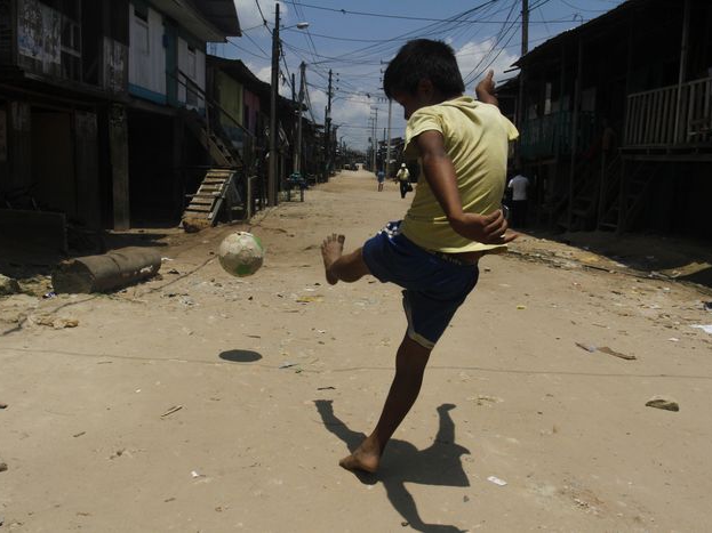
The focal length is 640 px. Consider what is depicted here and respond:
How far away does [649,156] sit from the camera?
1241 centimetres

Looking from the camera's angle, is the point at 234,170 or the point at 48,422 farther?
the point at 234,170

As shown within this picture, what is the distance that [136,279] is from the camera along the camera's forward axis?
7.43 metres

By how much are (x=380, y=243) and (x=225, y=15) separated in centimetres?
1948

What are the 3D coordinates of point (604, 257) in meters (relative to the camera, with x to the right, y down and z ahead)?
(4.75, -0.18, 12.30)

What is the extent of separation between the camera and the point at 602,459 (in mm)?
3284

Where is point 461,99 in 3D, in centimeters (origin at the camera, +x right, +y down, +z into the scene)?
(44, -70, 270)

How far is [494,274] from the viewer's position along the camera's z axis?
9528 mm

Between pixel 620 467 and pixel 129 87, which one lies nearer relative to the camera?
pixel 620 467

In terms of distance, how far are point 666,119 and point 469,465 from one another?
10.9 metres

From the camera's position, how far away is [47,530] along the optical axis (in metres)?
2.39

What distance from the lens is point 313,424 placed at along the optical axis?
3.53 m

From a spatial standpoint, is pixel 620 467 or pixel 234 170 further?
pixel 234 170

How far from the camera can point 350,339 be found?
5504 mm

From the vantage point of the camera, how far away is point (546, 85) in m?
22.4

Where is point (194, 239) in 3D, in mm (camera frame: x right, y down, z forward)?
(-3363, -573, 13327)

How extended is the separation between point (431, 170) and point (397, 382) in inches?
41.2

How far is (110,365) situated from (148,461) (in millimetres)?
1580

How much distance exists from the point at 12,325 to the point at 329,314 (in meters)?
2.88

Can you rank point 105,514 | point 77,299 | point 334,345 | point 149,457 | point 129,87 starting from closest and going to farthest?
point 105,514, point 149,457, point 334,345, point 77,299, point 129,87

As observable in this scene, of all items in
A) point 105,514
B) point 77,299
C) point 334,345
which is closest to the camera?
point 105,514

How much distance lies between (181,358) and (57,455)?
1.64 meters

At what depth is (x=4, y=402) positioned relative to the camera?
3.58 metres
